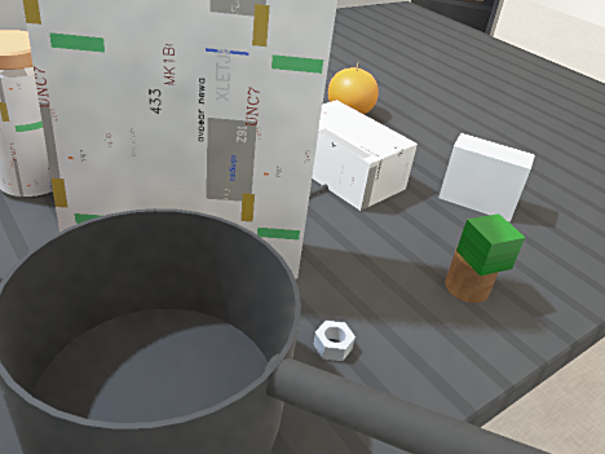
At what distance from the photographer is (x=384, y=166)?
575 mm

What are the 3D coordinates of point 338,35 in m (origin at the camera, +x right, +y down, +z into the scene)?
(0.065, -0.346, 1.026)

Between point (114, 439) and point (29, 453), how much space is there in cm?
7.8

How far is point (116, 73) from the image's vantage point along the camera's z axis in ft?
1.25

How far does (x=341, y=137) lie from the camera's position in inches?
23.17

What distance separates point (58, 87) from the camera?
15.14 inches

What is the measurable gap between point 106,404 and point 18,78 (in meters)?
0.28

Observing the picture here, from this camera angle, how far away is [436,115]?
0.80 meters

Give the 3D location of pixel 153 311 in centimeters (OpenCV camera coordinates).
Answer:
(-11.4, 6.4, 44.2)

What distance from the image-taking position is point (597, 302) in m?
0.52

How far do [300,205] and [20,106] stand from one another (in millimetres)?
255

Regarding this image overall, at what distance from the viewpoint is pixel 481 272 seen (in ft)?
1.53

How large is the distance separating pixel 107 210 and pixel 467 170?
356 mm

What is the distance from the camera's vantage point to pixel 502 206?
596mm

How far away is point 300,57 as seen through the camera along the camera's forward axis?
1.233ft

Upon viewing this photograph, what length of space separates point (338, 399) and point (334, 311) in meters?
0.19

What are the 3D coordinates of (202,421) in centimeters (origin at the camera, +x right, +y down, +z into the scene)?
(-4.7, 9.1, 27.4)
